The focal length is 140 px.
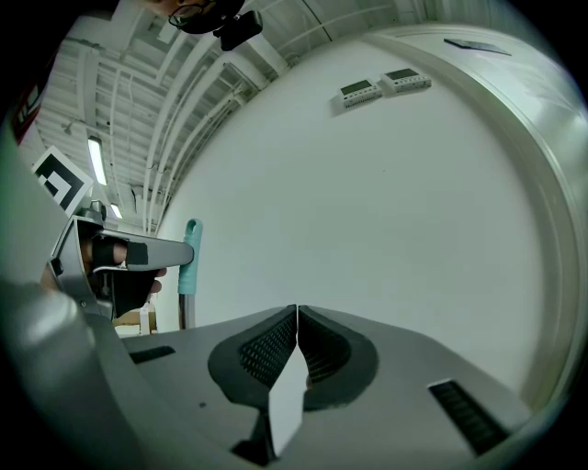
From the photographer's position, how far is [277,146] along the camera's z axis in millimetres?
321

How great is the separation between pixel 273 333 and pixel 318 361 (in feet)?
0.13

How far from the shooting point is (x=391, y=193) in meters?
0.15

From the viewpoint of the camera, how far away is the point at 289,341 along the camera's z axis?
3.62 inches

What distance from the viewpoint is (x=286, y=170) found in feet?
0.90

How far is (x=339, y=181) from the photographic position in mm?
199

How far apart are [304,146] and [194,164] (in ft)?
5.05

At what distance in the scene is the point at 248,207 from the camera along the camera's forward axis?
319 mm

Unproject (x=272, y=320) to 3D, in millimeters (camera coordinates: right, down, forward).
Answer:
(-15, 55, 81)

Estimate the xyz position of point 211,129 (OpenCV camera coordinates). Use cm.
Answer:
(-86.8, -108.6, 109.2)

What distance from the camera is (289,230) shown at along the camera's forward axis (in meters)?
0.23

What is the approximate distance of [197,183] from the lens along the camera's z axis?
756mm

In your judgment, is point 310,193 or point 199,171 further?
point 199,171

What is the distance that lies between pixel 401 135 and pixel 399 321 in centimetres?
25.5

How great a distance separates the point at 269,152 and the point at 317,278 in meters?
0.33

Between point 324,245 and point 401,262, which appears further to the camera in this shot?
point 324,245

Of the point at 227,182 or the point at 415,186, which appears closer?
the point at 415,186
